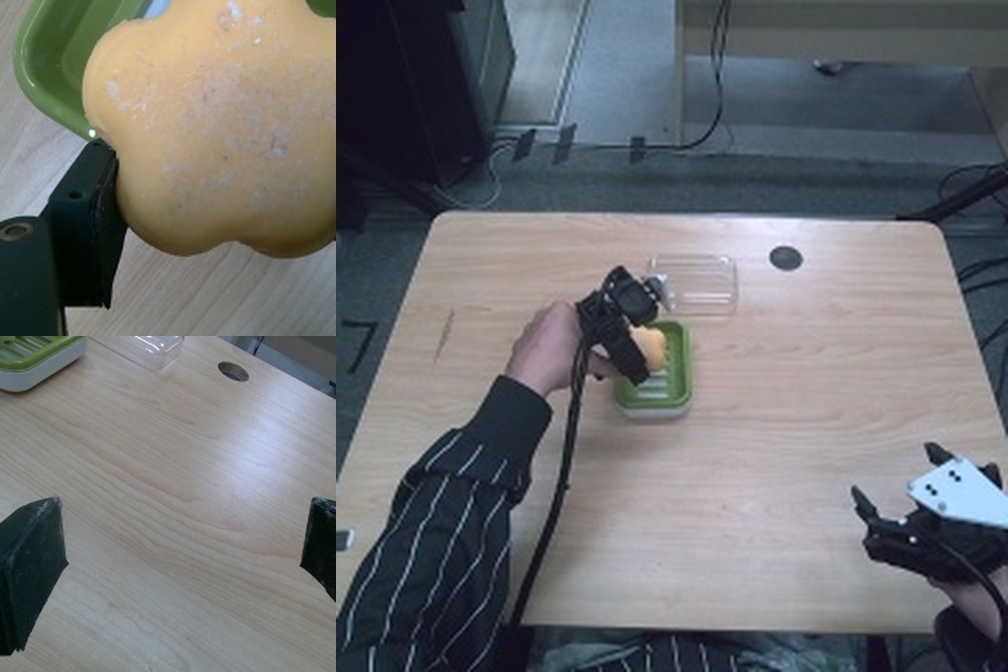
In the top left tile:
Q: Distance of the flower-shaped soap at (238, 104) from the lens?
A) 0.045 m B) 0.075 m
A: B) 0.075 m
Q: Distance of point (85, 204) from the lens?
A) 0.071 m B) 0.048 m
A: A) 0.071 m
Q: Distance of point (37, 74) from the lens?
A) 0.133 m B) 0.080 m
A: A) 0.133 m
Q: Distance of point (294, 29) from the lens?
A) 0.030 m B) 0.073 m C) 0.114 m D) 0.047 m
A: B) 0.073 m
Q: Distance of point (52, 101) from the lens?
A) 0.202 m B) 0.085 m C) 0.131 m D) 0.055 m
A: C) 0.131 m
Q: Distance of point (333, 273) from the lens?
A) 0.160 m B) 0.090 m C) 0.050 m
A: A) 0.160 m
